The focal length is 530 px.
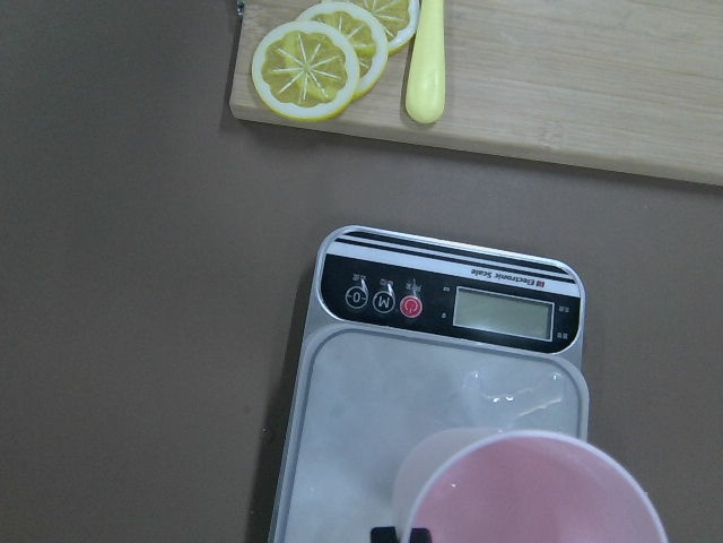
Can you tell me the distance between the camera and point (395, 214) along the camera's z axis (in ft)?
1.00

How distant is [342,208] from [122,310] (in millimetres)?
131

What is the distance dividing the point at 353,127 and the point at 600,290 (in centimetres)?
17.3

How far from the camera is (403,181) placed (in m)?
0.31

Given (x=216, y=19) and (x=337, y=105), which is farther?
(x=216, y=19)

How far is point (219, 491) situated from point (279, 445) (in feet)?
0.12

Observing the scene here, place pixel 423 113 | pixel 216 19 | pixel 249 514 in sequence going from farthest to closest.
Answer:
pixel 216 19 → pixel 423 113 → pixel 249 514

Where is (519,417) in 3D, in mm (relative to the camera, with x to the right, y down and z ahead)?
(76, 69, 253)

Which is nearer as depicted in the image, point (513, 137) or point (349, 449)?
point (349, 449)

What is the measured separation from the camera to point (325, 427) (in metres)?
0.24

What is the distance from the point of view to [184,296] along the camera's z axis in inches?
11.18

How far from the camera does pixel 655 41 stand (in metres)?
0.33

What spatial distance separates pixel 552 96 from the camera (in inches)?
12.23

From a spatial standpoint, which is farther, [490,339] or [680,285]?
[680,285]

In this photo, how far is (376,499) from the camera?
0.24 metres

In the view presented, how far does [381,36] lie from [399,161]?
0.07 m

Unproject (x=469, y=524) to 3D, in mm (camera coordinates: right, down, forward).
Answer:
(45, 105, 220)

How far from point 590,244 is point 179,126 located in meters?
0.25

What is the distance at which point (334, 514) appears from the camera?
0.24m

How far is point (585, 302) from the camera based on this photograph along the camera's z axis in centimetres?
30.7

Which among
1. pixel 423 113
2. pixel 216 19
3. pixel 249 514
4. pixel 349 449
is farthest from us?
pixel 216 19

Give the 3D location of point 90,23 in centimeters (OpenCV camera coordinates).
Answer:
(-15.9, -14.7, 30.6)
